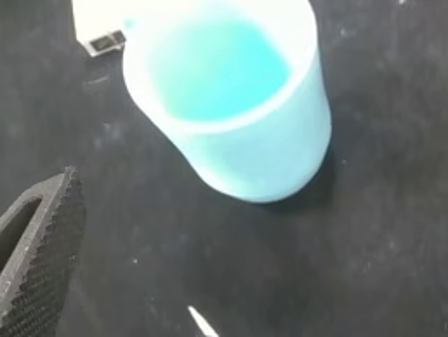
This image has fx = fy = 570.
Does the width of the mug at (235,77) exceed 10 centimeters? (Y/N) N
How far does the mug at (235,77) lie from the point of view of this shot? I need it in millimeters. Depth: 273 millimeters.
